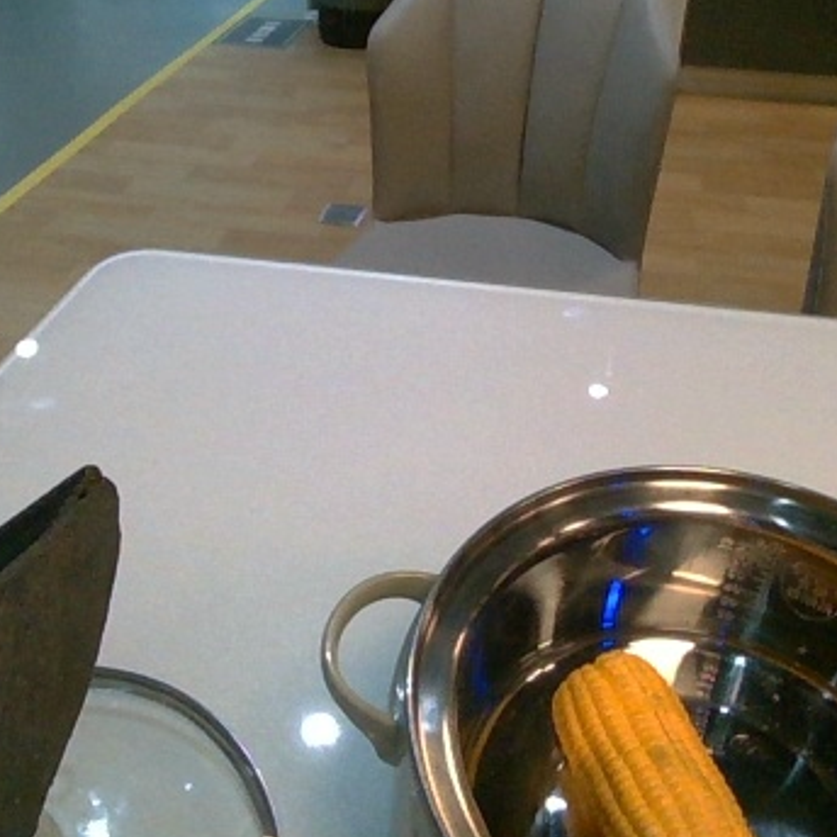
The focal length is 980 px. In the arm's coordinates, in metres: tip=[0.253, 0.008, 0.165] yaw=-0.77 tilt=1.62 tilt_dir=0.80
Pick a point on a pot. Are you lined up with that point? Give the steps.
Pot: pixel (723, 682)
Going straight down, the gripper lands: below the image
Gap right in the image: about 0.126 m
Gap up in the image: about 0.217 m
Image right, in the arm's axes = (cos(yaw), sin(yaw)) = (cos(-0.77), sin(-0.77)) = (0.718, -0.696)
Image up, in the arm's axes = (-sin(yaw), cos(yaw)) = (0.696, 0.718)
Move = gap right * image right + gap up * image up = 0.126 * (0.718, -0.696) + 0.217 * (0.696, 0.718) = (0.241, 0.068) m
Goal = tip + move = (0.253, 0.008) + (0.241, 0.068) = (0.494, 0.076) m
Length of the move = sqrt(0.241^2 + 0.068^2) = 0.250 m
Lined up (within 0.02 m)? 0.250 >= 0.02, so no
